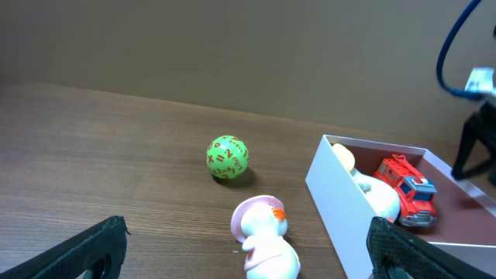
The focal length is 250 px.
- To widen the gap between the toy truck and the green ball by moving only the toy truck, should it be shoved right or left in the image? Return JSON.
- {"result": "right"}
- Counting sideways only, which of the green ball or the toy truck sits farther from the left side of the frame? Return JSON.
- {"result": "the toy truck"}
